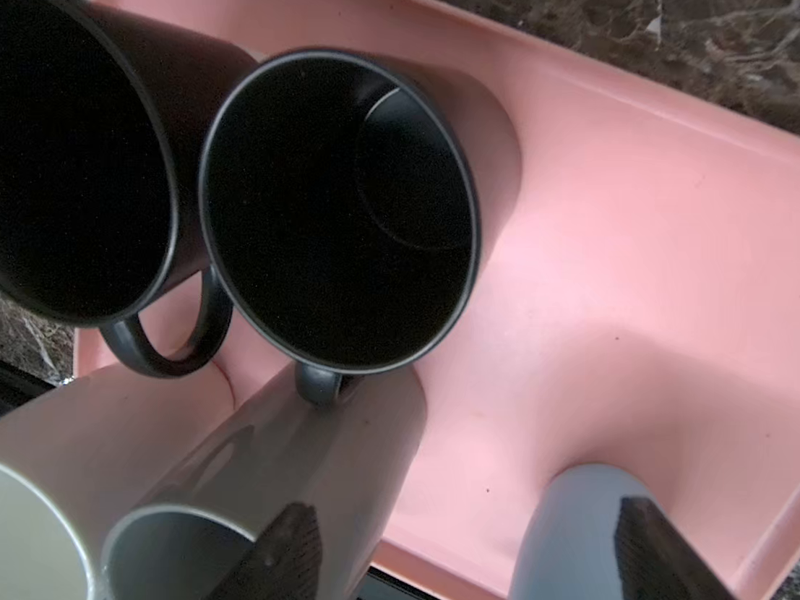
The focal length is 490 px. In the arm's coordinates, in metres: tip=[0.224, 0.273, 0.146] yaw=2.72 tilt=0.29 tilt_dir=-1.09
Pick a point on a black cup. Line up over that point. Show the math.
Black cup: pixel (361, 165)
Where the gripper would land: (531, 282)
Gap right in the picture ≈ -0.077 m
Gap up in the picture ≈ 0.049 m
Picture right, in the arm's axes = (cos(yaw), sin(yaw)) = (cos(2.72), sin(2.72)) = (-0.912, 0.409)
Picture up, in the arm's axes = (-sin(yaw), cos(yaw)) = (-0.409, -0.912)
Move = gap right × picture right + gap up × picture up = -0.077 × (-0.912, 0.409) + 0.049 × (-0.409, -0.912) = (0.050, -0.076) m
Goal = tip + move = (0.224, 0.273) + (0.050, -0.076) = (0.274, 0.197) m
Length of the move = √(0.050² + (-0.076)²) = 0.091 m
Lined up already (within 0.02 m)? 0.091 ≥ 0.02, so no
